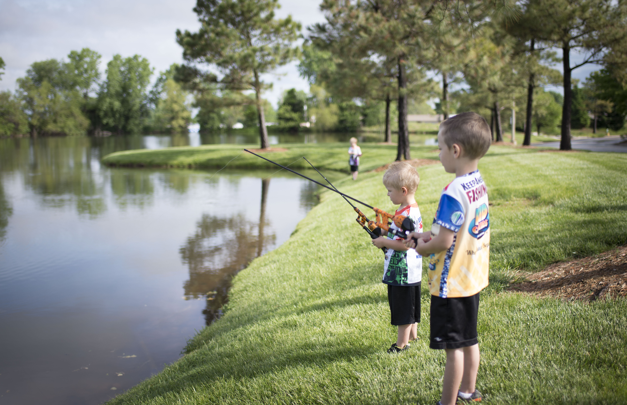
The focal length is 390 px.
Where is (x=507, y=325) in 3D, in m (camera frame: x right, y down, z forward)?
(1.61, 1.02, 3.20)

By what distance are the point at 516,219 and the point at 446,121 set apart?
5044 mm

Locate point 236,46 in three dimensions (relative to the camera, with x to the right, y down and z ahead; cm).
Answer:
(-515, -1038, 2572)

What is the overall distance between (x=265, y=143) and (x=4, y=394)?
26.4 m

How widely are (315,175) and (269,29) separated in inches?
490

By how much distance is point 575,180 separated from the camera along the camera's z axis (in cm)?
841

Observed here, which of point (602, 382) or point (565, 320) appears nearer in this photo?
point (602, 382)

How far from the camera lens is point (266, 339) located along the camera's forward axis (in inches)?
160

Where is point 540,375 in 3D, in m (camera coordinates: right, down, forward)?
(1.45, 1.11, 2.48)

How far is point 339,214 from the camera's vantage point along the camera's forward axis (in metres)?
9.74

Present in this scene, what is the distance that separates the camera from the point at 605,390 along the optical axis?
2.15 m

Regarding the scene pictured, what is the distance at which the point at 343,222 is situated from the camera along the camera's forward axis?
8711 millimetres

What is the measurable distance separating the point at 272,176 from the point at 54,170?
13969 mm

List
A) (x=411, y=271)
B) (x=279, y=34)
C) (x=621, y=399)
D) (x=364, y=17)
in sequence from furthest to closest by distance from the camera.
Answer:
(x=279, y=34), (x=364, y=17), (x=411, y=271), (x=621, y=399)

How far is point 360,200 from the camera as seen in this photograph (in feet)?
37.5

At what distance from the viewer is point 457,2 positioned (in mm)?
4633

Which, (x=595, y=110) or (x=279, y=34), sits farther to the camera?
(x=595, y=110)

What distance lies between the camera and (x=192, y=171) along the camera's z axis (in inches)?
939

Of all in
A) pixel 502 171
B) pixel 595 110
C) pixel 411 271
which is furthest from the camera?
pixel 595 110

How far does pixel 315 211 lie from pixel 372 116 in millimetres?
49196

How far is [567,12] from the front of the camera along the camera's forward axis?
1564cm

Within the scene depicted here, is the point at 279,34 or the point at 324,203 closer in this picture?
the point at 324,203

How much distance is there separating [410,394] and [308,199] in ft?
40.9
